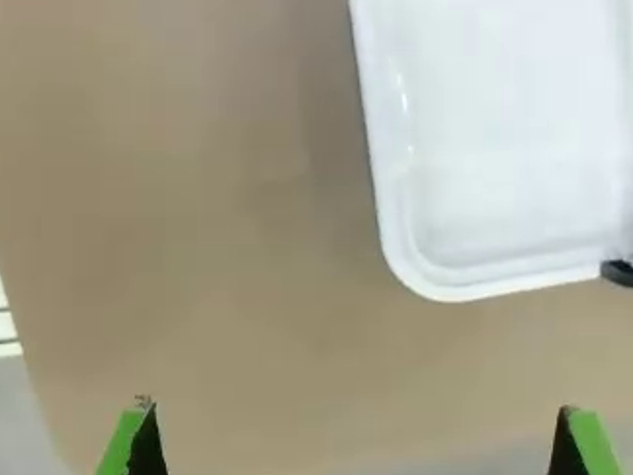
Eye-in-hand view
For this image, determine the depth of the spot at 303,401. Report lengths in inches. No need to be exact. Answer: 18 inches
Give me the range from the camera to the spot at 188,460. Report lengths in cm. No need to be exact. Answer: 46 centimeters
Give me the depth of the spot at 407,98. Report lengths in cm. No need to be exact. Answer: 39 centimeters
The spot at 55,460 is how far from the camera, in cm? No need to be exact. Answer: 146 centimeters
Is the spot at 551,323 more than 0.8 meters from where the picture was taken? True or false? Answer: False
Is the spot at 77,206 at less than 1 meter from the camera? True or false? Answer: True
